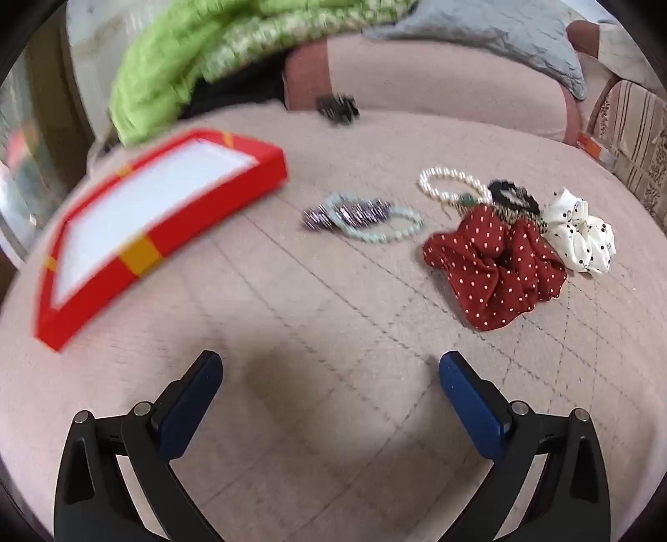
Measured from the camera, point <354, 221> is 178 mm away.
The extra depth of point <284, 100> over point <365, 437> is 403 mm.
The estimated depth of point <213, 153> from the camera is 296 mm.
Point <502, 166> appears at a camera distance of 242 mm.
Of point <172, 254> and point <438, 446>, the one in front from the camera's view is point <438, 446>.
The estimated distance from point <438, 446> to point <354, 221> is 148 mm.
